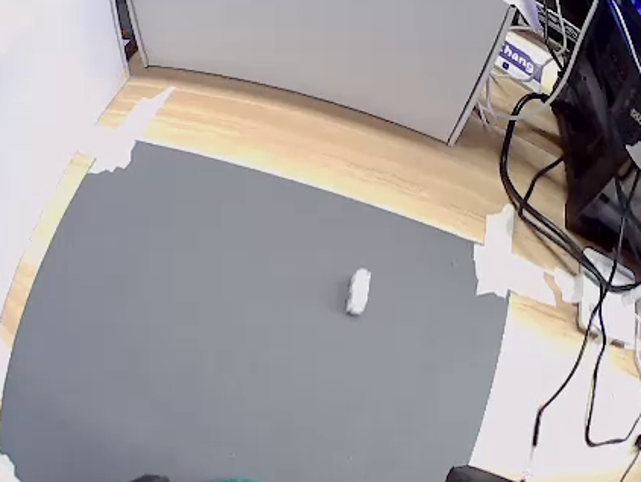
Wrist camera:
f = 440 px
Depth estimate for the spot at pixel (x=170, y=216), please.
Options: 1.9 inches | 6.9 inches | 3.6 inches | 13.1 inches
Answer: 13.1 inches
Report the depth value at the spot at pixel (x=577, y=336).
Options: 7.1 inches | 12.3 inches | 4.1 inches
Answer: 12.3 inches
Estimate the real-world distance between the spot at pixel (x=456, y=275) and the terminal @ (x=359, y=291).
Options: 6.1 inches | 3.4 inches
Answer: 3.4 inches
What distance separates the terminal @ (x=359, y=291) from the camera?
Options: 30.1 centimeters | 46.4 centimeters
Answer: 30.1 centimeters
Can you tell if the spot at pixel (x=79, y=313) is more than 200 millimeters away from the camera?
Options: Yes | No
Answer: Yes
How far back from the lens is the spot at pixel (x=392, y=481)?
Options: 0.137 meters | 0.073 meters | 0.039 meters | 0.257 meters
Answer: 0.257 meters
